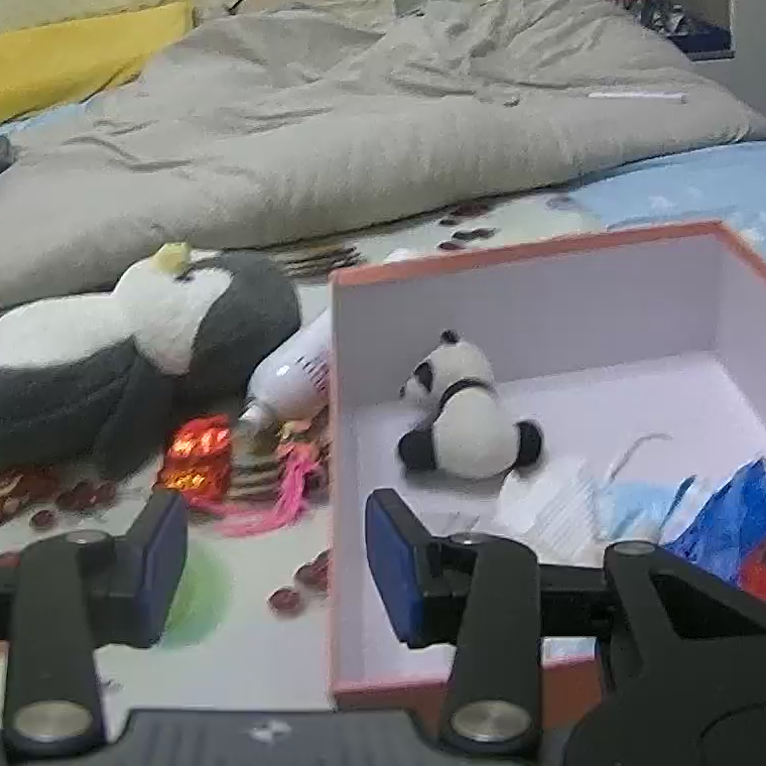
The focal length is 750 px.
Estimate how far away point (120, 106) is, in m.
1.257
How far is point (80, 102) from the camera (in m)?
1.702
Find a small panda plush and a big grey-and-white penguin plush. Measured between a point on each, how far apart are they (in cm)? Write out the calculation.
Small panda plush: at (466, 437), depth ≈ 47.0 cm
Big grey-and-white penguin plush: at (62, 379), depth ≈ 53.7 cm
Gap across the image ≈ 28.2 cm
Depth gap = 53.7 − 47.0 = 6.7 cm
Total distance = √(gap across the image² + depth gap²) = √(28.2² + 6.7²) = 29.0 cm
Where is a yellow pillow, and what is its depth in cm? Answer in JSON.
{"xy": [23, 70], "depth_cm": 177.8}
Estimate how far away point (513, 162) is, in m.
0.819
